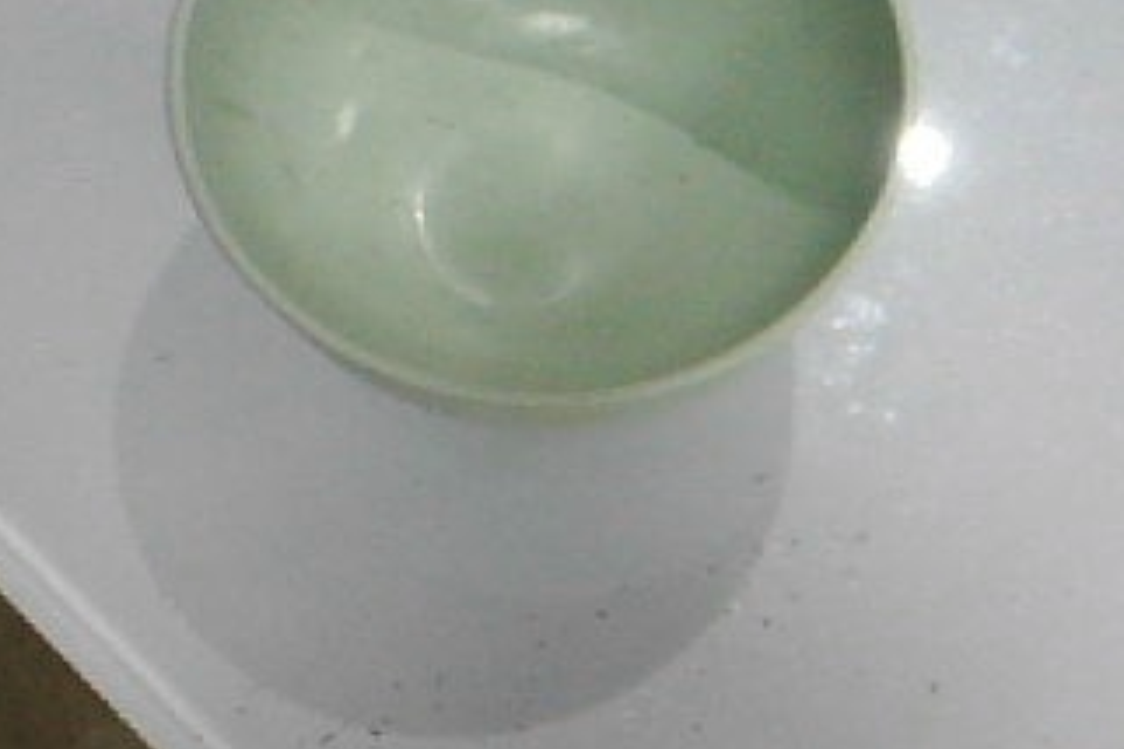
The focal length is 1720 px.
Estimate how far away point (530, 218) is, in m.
0.35
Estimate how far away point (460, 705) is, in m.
0.33
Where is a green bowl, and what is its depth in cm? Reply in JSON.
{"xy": [537, 75], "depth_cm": 35.7}
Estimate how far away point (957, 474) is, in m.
0.35
